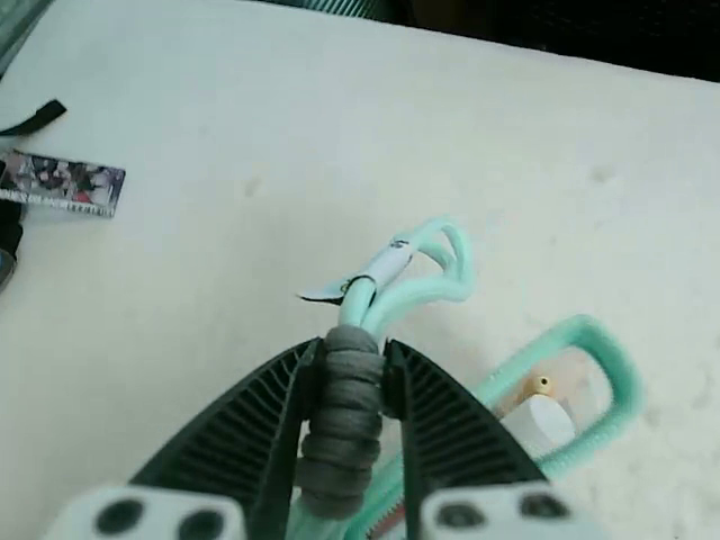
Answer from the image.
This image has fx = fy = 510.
Question: The spot at column 174, row 123 farther than the spot at column 618, row 69 by, in inches? Round it.
Answer: Something like 3 inches.

Question: Checking: how far is the printed card at pixel column 63, row 180 from my camera right now, in inches? Round it.
Answer: Approximately 18 inches.

Question: Looking at this photo, is the spot at column 473, row 501 or the spot at column 690, row 197 farther from where the picture was taken?
Answer: The spot at column 690, row 197 is the farther one.

Question: Estimate the camera's range to the spot at column 69, row 333. (Unit: inches) Round it.
Answer: It's 16 inches away.

Question: Q: distance between the spot at column 473, row 501 and the printed card at pixel column 63, row 180, in inches? Round it.
Answer: Estimated: 19 inches.

Question: Using depth, how far is the spot at column 618, row 69 from the spot at column 174, row 123, in inches? Round it.
Answer: approx 15 inches

